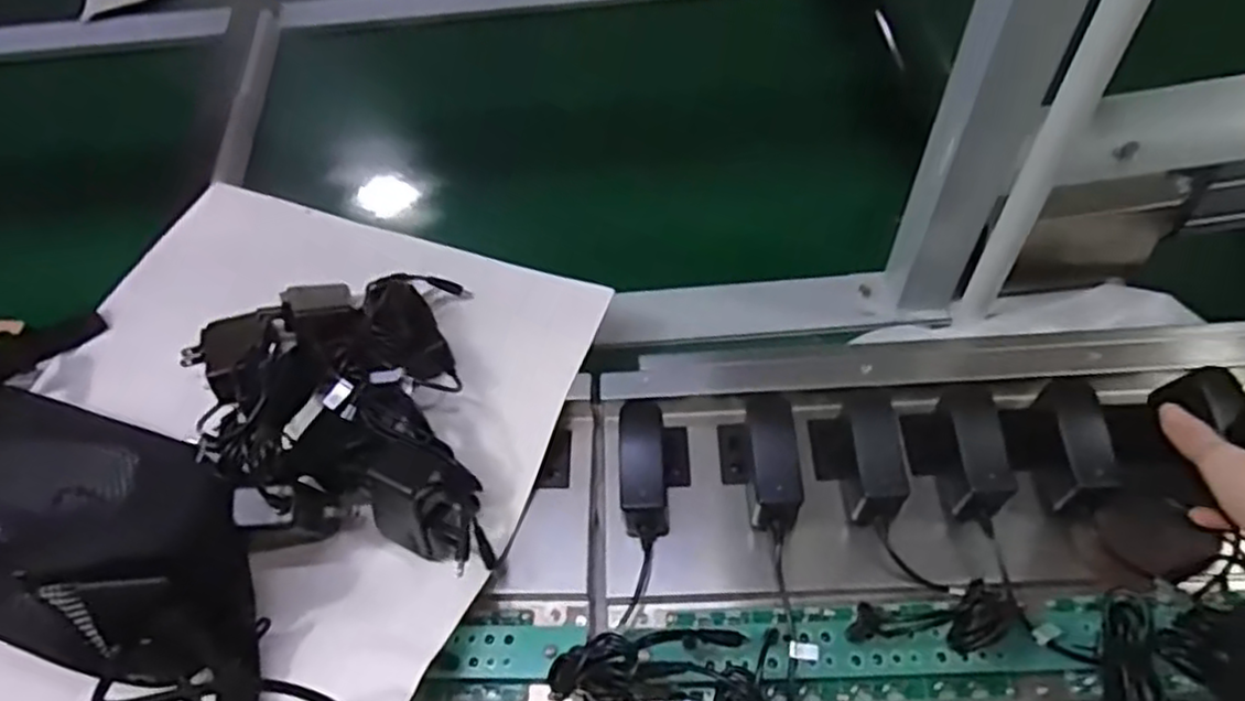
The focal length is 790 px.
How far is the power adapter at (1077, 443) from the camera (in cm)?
47.5
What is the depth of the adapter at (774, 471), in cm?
48.6
